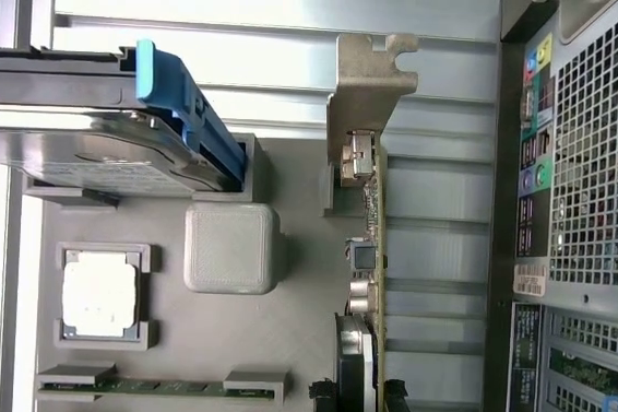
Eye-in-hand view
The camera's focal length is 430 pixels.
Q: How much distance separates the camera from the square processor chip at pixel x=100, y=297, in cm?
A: Looks like 25.8 cm.
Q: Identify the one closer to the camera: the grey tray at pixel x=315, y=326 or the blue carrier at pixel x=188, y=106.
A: The blue carrier is nearer the lens.
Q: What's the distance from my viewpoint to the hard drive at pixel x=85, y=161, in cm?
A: Approximately 17.0 cm.
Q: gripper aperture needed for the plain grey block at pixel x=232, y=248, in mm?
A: Around 29 mm across.
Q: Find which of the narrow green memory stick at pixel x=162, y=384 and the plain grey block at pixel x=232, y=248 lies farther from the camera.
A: The narrow green memory stick is further.
